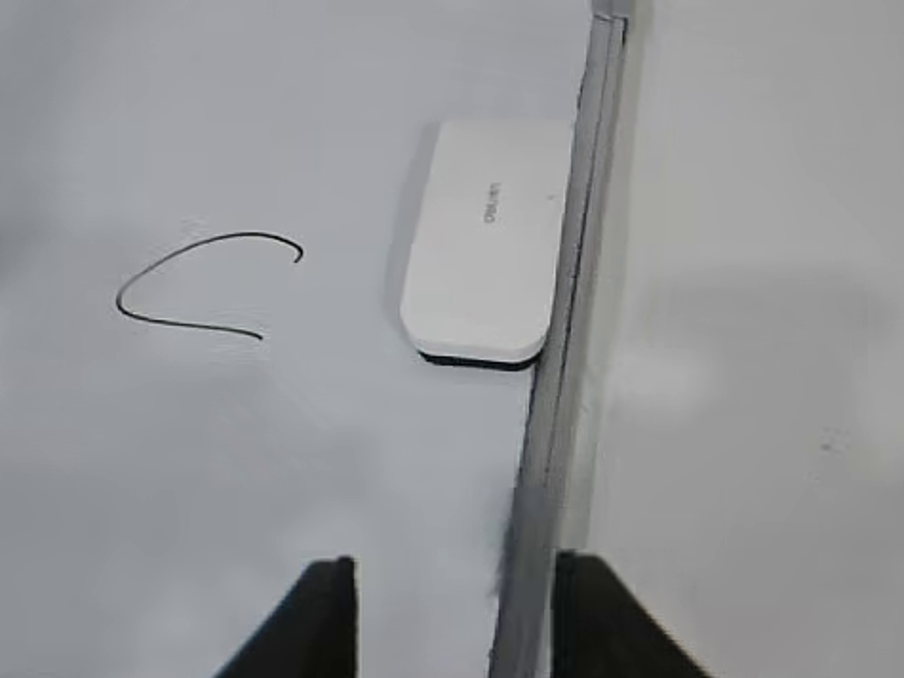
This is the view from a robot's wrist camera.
From the image, the width of the white eraser is estimated at 6.0 centimeters.
The distance between the lens and the white eraser is 39.4 centimeters.
